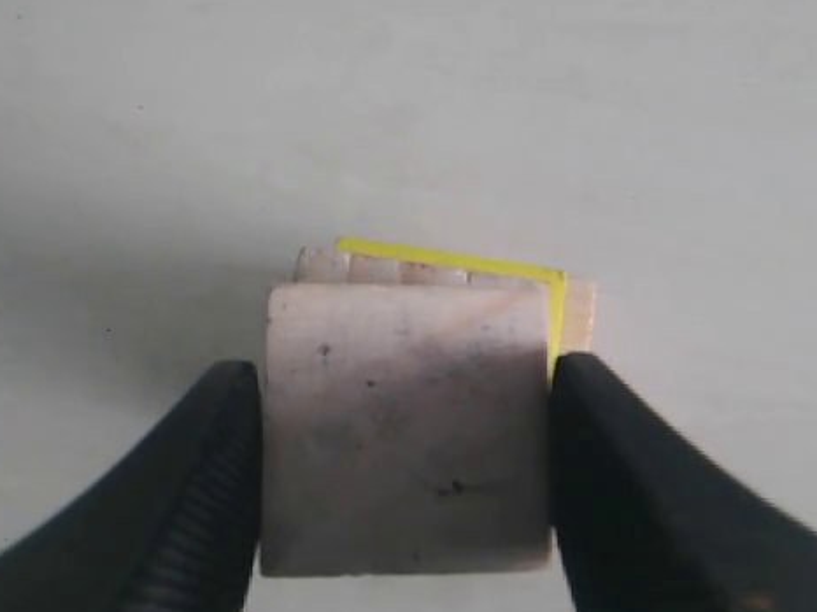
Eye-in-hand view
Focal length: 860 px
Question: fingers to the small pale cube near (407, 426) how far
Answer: 0.4 centimeters

